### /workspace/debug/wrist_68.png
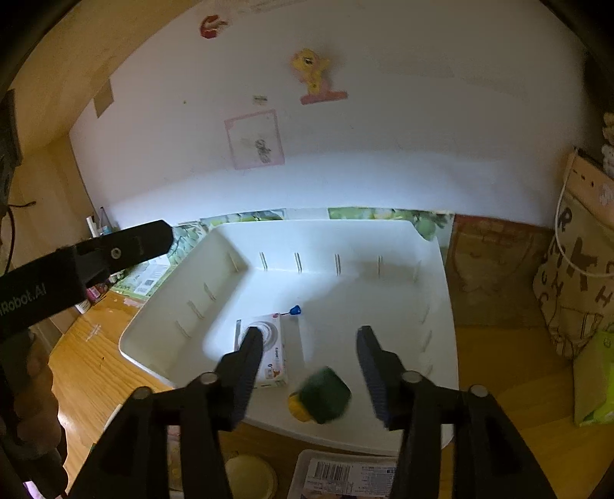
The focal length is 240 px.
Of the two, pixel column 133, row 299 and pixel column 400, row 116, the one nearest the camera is pixel column 400, row 116.
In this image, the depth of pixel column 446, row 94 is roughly sixteen centimetres.
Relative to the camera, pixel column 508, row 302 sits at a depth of twenty-four centimetres.
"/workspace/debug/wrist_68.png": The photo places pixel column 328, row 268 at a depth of thirty-four centimetres.
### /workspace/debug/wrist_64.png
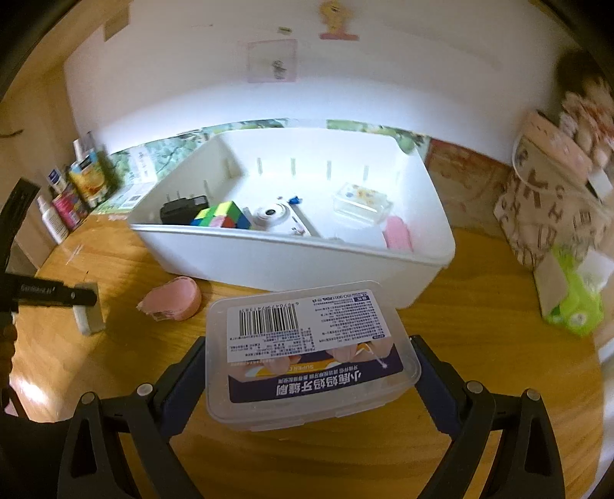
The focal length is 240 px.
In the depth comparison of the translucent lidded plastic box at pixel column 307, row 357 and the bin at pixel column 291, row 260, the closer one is the translucent lidded plastic box.
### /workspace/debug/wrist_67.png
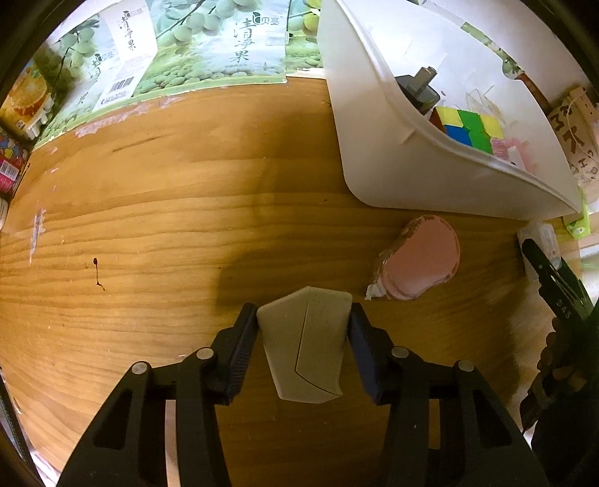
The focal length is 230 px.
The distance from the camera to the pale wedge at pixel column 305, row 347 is ten centimetres.
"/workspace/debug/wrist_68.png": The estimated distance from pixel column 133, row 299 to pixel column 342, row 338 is forty-three centimetres.
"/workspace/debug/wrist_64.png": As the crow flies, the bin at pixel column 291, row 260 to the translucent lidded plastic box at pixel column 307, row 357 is ten centimetres.
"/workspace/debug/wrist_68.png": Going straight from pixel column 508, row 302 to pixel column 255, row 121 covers forty centimetres.
